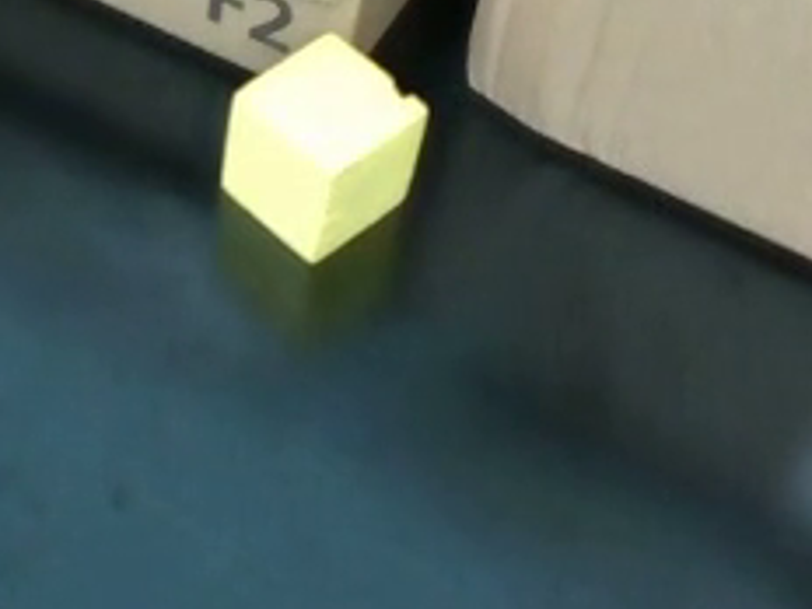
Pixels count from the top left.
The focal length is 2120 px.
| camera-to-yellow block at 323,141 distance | 54 centimetres |
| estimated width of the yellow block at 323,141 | 5 centimetres |
